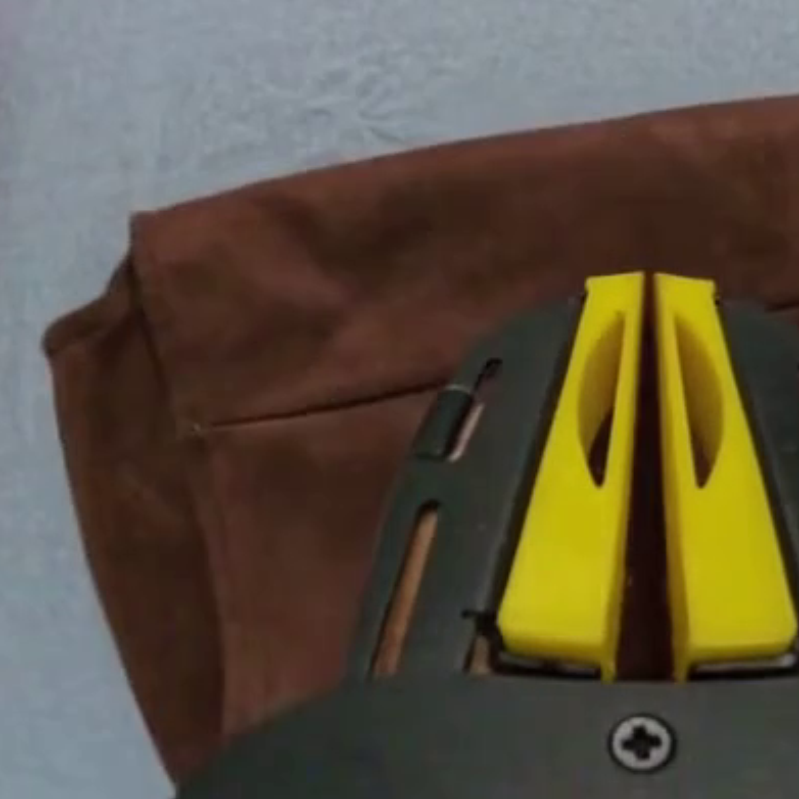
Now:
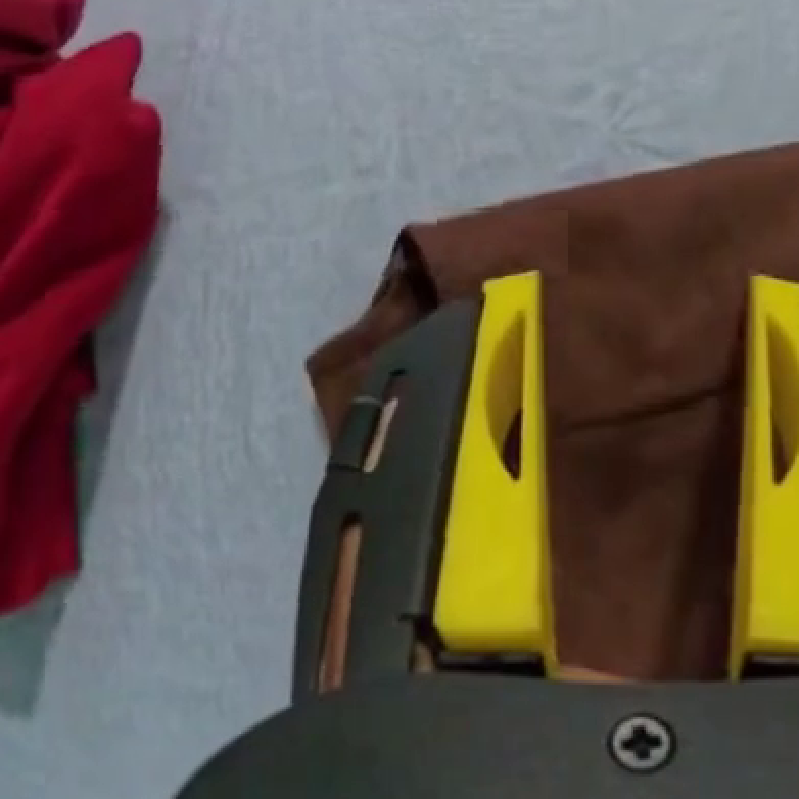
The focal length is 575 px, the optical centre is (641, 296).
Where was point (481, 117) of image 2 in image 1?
[235, 107]
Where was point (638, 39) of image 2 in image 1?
[406, 23]
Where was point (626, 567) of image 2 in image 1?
[299, 571]
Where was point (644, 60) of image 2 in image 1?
[407, 44]
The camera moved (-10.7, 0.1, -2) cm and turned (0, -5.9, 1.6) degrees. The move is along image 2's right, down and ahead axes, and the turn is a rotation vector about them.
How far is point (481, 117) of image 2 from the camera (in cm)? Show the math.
Match in image 1: (235, 107)
Lens distortion: too large to triangulate
Depth by eye ~ 29.7 cm
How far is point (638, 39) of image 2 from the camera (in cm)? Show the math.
Match in image 1: (406, 23)
Lens distortion: too large to triangulate
Depth by eye ~ 32.7 cm
